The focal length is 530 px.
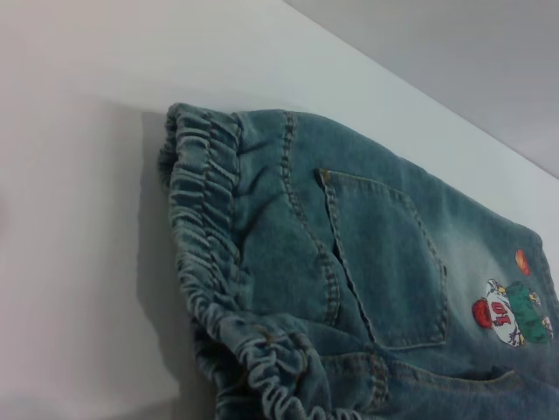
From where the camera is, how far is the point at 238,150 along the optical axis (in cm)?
30.0

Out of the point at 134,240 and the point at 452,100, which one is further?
the point at 452,100

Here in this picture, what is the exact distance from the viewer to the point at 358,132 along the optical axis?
1.449 ft

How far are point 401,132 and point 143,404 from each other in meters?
0.354

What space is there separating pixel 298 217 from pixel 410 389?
0.121 m

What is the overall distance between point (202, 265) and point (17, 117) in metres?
0.107

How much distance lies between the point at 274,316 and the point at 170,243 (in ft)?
0.212

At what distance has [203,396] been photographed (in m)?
0.253

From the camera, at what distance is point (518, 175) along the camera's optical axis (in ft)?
2.234

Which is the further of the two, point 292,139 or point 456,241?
point 456,241

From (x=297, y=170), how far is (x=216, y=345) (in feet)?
0.475

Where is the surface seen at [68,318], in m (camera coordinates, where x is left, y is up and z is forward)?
(0.085, -0.044, 0.223)

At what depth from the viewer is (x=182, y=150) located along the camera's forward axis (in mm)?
269

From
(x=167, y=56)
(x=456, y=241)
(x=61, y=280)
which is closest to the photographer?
(x=61, y=280)

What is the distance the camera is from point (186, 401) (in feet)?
0.809

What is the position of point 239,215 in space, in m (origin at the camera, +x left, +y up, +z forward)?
(0.018, -0.001, 0.292)

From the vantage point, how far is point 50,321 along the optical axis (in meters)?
0.218

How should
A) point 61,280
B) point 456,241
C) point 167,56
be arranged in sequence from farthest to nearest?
point 456,241 → point 167,56 → point 61,280

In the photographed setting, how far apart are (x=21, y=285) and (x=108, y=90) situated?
115mm

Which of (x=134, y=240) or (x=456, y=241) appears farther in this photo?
(x=456, y=241)

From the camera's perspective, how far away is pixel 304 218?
0.332 metres

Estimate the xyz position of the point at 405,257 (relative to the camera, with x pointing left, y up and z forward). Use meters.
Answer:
(-0.102, -0.034, 0.411)

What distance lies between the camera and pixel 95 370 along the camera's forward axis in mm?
223
